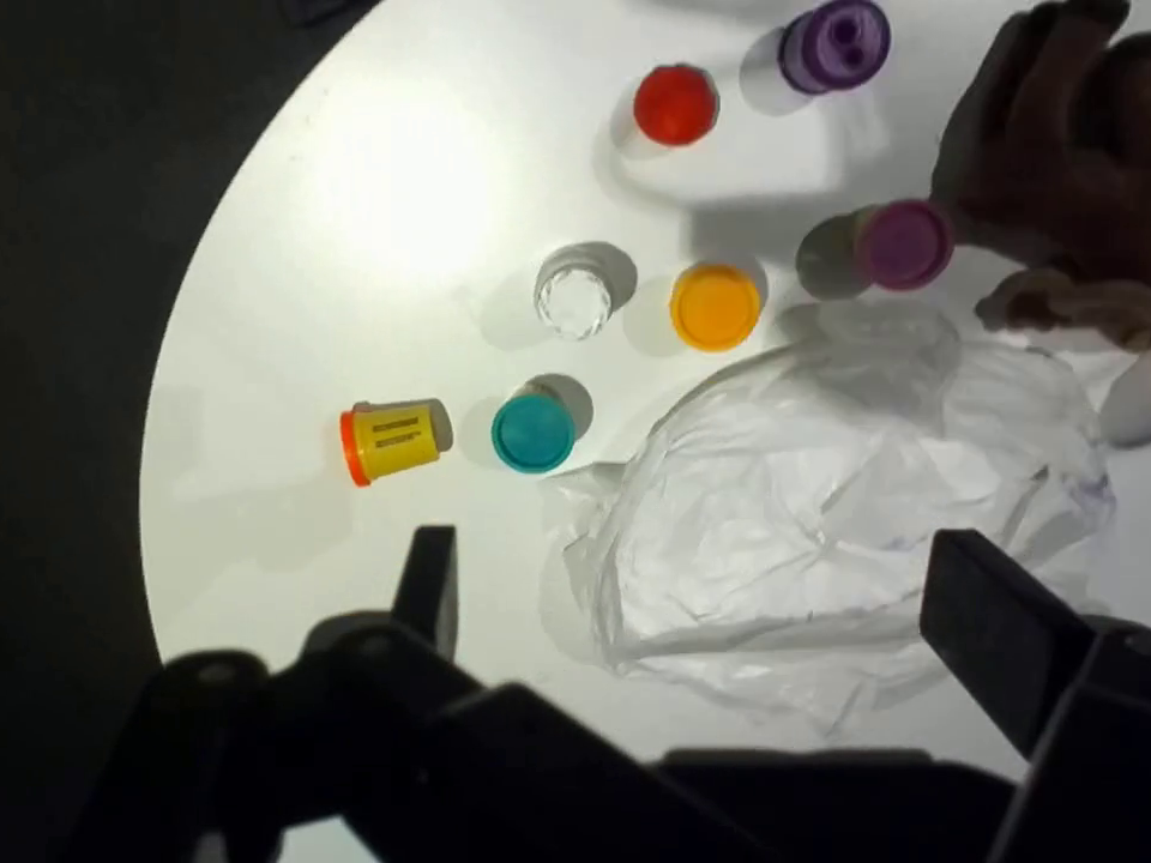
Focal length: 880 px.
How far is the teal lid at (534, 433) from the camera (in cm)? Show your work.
Real size ≈ 5.0 cm
Edges: (492, 433), (574, 433)
Size in pixels = 574 - 492 = 82 px
Distance = focal length × real size / size in pixels = 880 × 5.0 / 82 = 53.7 cm
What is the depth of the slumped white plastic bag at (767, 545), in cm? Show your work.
Real size ≈ 35.0 cm
Edges: (594, 640), (1076, 378)
Size in pixels = √((1076 - 594)² + (640 - 378)²) = 549 px
Distance = focal length × real size / size in pixels = 880 × 35.0 / 549 = 56.1 cm
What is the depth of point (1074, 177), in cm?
46.8
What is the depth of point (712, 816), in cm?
7.7
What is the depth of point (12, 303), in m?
1.368
